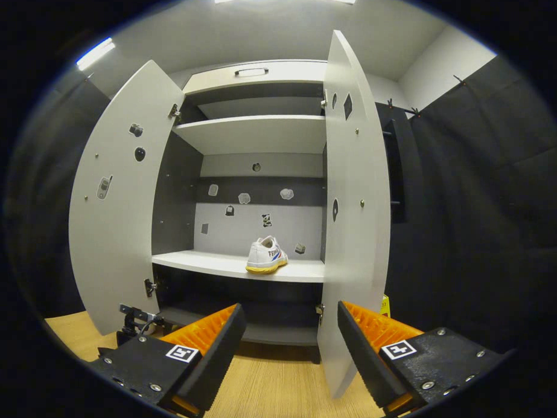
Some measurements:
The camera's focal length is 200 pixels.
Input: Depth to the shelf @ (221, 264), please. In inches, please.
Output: 19.5 inches
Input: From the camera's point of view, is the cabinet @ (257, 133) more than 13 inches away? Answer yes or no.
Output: yes
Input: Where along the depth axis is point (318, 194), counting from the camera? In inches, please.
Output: 27.9 inches
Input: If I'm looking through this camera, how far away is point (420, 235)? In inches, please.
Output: 28.2 inches
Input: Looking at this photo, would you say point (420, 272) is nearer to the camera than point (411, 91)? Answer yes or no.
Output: yes
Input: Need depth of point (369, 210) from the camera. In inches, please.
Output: 6.7 inches
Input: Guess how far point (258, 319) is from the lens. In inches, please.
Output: 18.9 inches
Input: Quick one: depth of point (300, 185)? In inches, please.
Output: 28.3 inches
